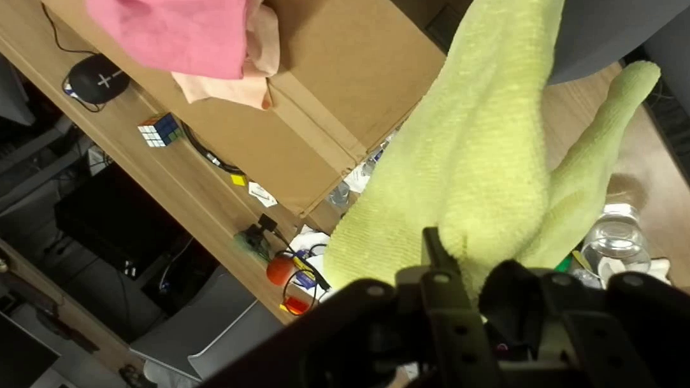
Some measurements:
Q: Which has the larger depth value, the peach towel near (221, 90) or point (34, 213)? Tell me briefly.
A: Comparing the peach towel near (221, 90) with point (34, 213), the object at greater depth is point (34, 213).
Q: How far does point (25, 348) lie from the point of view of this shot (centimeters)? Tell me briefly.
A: The distance from the camera to point (25, 348) is 265.4 centimeters.
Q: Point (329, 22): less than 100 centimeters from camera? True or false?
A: true
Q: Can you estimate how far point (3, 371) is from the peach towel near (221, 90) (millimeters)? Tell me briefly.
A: The distance separating the peach towel near (221, 90) and point (3, 371) is roughly 2776 millimeters.
